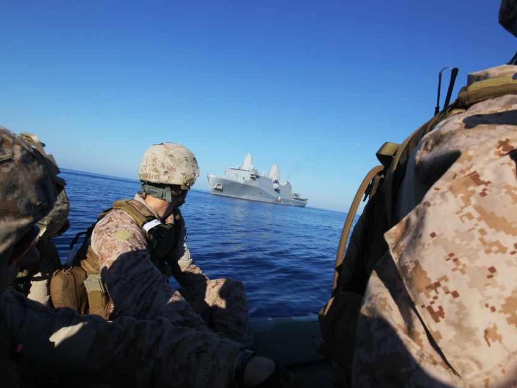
the black wristband depth: 0.657 m
more distant of the spot at pixel (x=111, y=277) / the spot at pixel (x=471, y=159): the spot at pixel (x=111, y=277)
3D dist the spot at pixel (x=471, y=159) to the black wristband @ (x=242, y=366): 0.502 m
distance from camera to the spot at pixel (x=510, y=176): 0.414 m
est. distance the spot at pixel (x=510, y=176) to the spot at pixel (x=111, y=277): 0.864 m
camera range to the spot at pixel (x=141, y=267): 0.925 m
